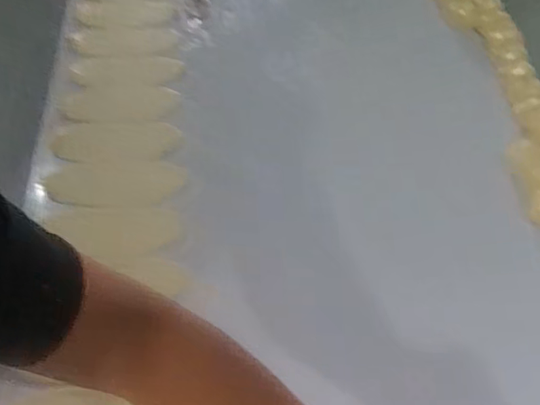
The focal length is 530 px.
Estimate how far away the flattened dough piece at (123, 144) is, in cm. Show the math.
Endpoints: (51, 142), (178, 141)
Actual size: about 18.9 cm
Apparent size = sqrt((178 - 51)^2 + (142 - 141)^2) = 127 px
Depth = focal length * actual size / apparent size = 530 * 18.9 / 127 = 78.9 cm
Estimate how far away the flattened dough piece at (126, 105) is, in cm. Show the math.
Endpoints: (61, 105), (177, 102)
Actual size: about 18.5 cm
Apparent size = sqrt((177 - 61)^2 + (105 - 102)^2) = 116 px
Depth = focal length * actual size / apparent size = 530 * 18.5 / 116 = 84.5 cm
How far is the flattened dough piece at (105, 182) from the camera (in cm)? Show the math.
Endpoints: (43, 183), (183, 183)
Actual size: about 19.7 cm
Apparent size = 183 - 43 = 140 px
Depth = focal length * actual size / apparent size = 530 * 19.7 / 140 = 74.6 cm
